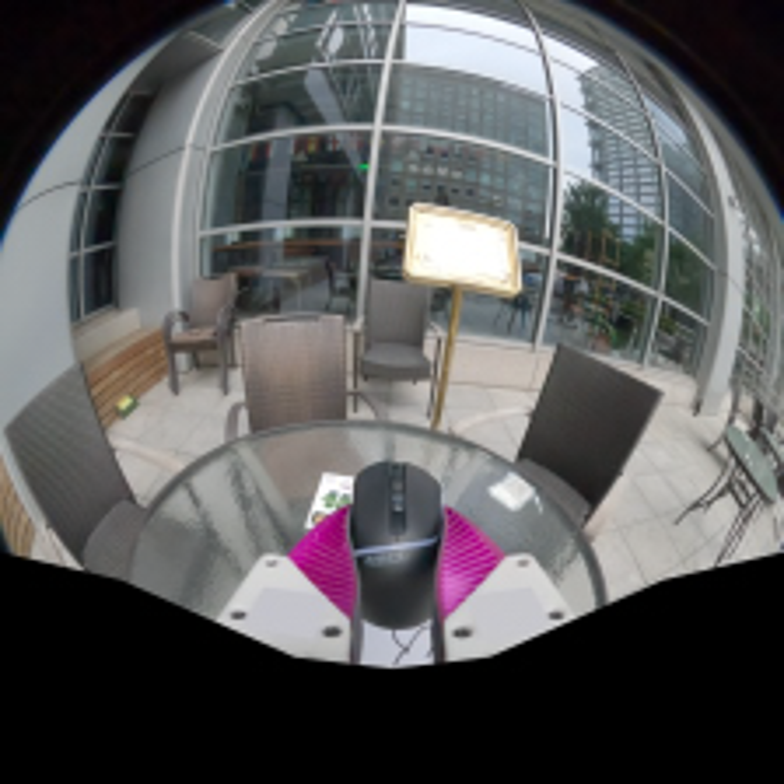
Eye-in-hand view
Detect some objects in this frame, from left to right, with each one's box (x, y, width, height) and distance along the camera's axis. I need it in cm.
- dark metal table: [130, 420, 476, 200], 53.6 cm
- brown wicker chair: [164, 273, 74, 123], 251.0 cm
- brown wicker chair: [224, 315, 161, 126], 134.3 cm
- brown wicker chair: [354, 280, 87, 136], 247.5 cm
- gold sign stand: [402, 203, 120, 227], 98.8 cm
- brown wicker chair: [452, 343, 210, 185], 102.1 cm
- green palm tree: [560, 182, 60, 77], 222.6 cm

